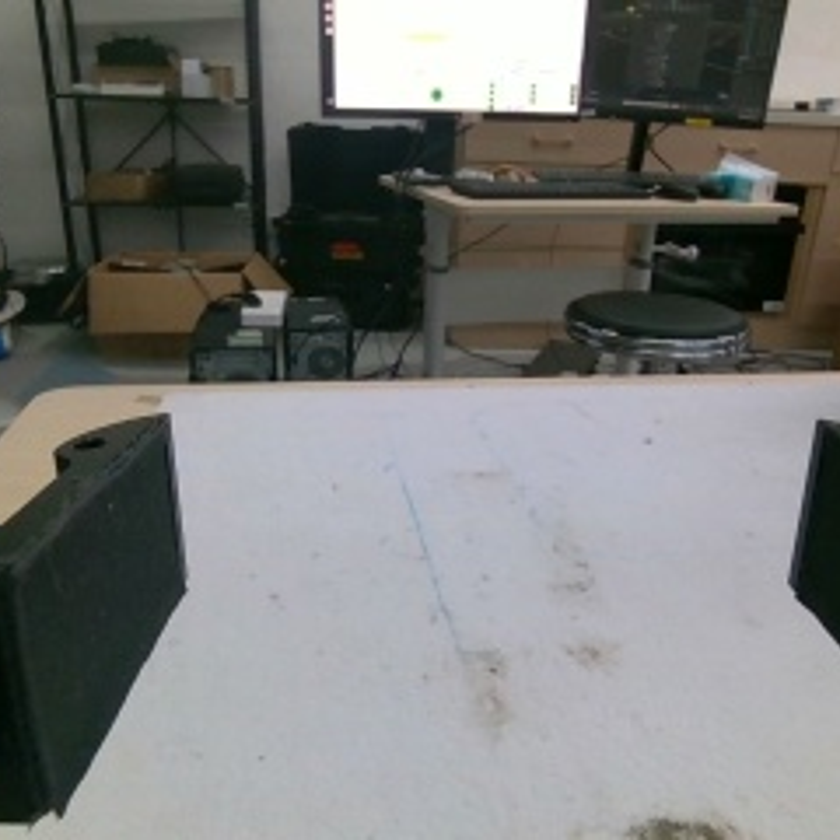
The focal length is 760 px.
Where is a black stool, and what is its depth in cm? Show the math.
Location: (677, 330)
Opposite edges: (568, 330), (747, 330)
Apparent span = 747 − 568 = 179 px
Real span ≈ 29.4 cm
Depth = focal length × real span ÷ apparent span = 760 × 29.4 ÷ 179 = 124.8 cm
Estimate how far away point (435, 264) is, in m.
1.898
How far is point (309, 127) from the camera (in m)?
2.909
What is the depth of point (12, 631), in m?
0.062
